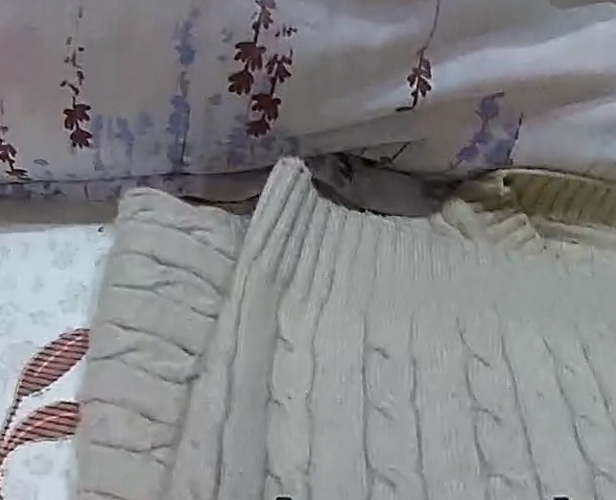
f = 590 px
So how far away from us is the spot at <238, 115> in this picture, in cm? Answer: approx. 20.7 cm
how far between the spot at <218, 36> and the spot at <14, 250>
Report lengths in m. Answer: approx. 0.108 m
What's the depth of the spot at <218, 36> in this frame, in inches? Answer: approx. 7.4 in
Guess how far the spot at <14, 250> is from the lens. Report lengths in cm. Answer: approx. 21.0 cm
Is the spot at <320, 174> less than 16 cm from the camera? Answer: no
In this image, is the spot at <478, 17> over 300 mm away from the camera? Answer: no
